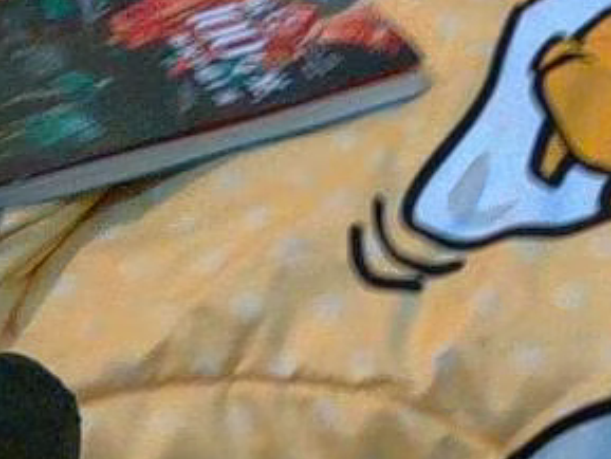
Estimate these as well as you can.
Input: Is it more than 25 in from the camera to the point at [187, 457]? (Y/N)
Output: N
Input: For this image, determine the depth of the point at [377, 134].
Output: roughly 36.8 cm
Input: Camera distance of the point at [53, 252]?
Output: roughly 33.7 cm
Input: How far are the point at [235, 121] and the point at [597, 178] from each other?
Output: roughly 14.8 cm
